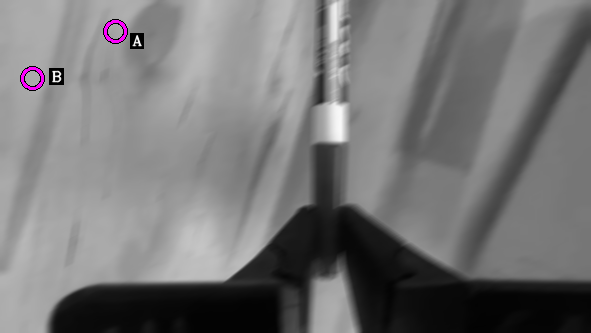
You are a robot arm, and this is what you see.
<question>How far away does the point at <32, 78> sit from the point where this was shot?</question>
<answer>The point at <32, 78> sits 0.107 m from the camera.</answer>
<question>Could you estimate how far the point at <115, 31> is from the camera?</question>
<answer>From the viewpoint of this photo, the point at <115, 31> is 0.111 m away.</answer>
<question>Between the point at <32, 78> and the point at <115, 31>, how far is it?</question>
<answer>In the real scene, the point at <115, 31> and the point at <32, 78> are separated by 0.033 m, point to point.</answer>
